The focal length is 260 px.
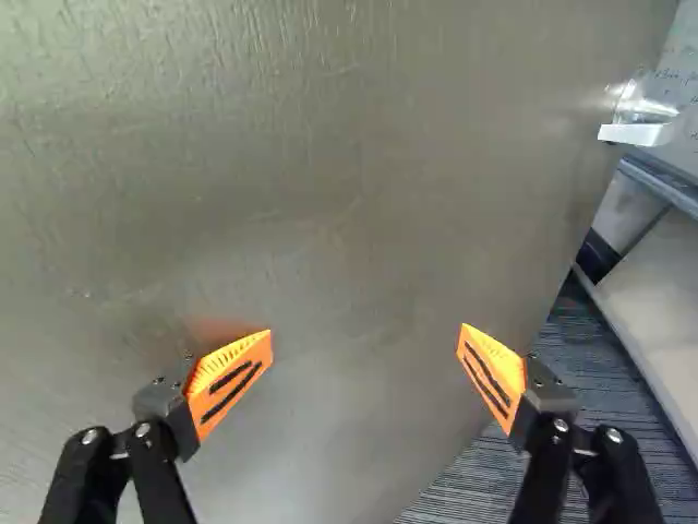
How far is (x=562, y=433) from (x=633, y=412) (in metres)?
1.273

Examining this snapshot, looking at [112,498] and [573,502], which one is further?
[573,502]

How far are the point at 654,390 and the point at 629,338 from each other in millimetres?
222

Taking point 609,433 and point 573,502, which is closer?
point 609,433

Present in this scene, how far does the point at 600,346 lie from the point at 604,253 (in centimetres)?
67.6

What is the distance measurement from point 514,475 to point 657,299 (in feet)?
2.821

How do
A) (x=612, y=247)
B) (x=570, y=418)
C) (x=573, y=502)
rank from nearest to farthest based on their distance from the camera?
(x=570, y=418)
(x=573, y=502)
(x=612, y=247)

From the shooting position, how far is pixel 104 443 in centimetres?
9.6

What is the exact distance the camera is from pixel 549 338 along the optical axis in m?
1.154

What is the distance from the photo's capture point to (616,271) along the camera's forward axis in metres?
1.177

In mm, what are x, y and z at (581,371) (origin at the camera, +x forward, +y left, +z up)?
(1032, -898, -394)

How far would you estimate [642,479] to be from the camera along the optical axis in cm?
8.2

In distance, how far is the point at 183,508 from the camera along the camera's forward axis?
0.076 m

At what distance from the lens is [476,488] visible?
0.793 meters

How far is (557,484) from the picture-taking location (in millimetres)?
80

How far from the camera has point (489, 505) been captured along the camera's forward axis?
2.497 ft

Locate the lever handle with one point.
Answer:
[638,133]

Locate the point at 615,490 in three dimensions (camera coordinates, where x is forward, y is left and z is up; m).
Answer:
(0.082, -0.085, -0.072)
